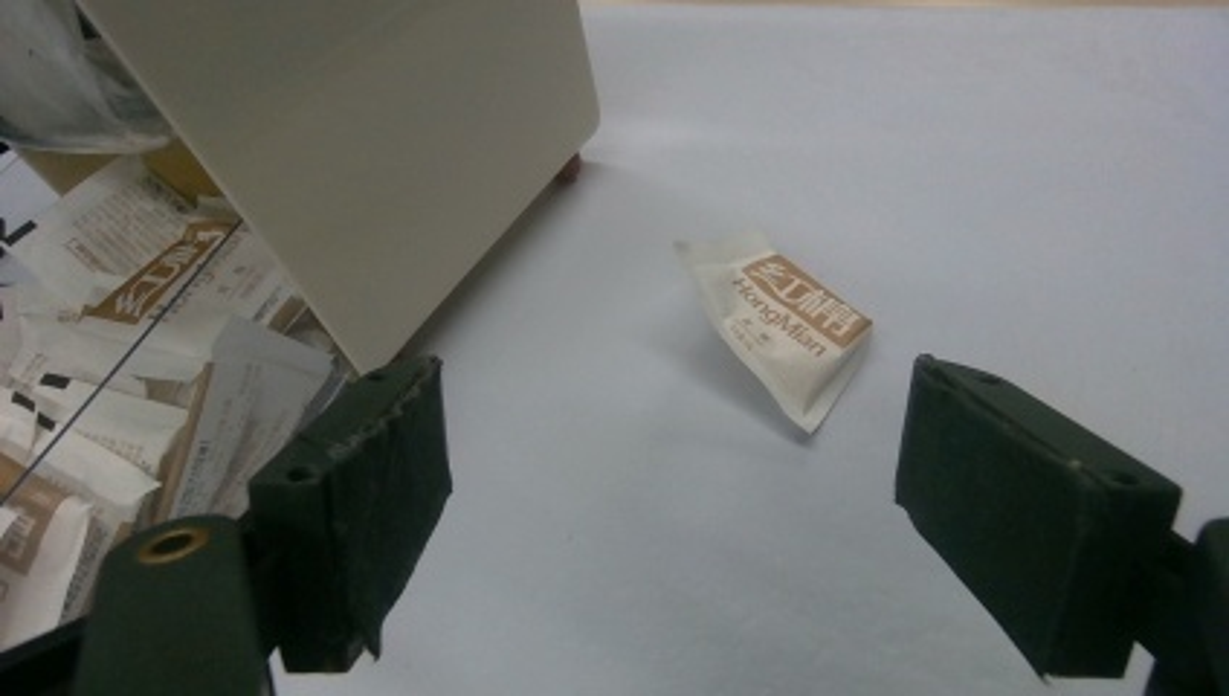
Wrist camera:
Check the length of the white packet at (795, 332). 61 mm
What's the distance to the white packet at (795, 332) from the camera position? 191 mm
